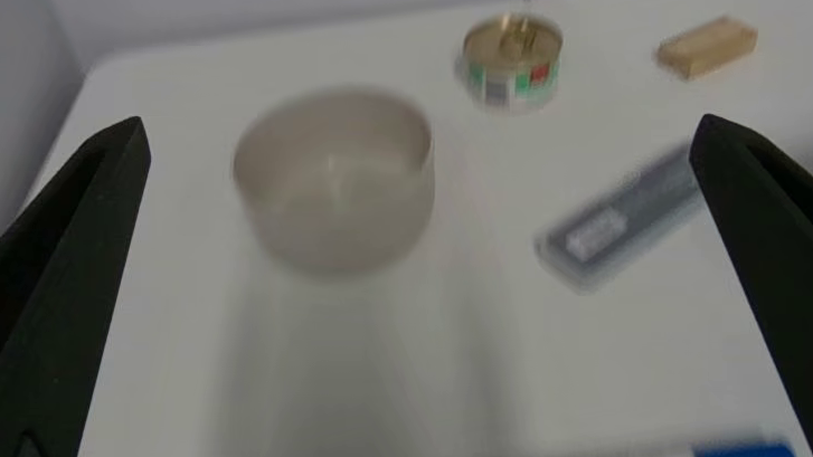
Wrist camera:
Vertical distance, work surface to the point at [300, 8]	2.1 cm
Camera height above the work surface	30.1 cm
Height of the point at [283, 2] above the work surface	2.8 cm
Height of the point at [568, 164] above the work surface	0.0 cm
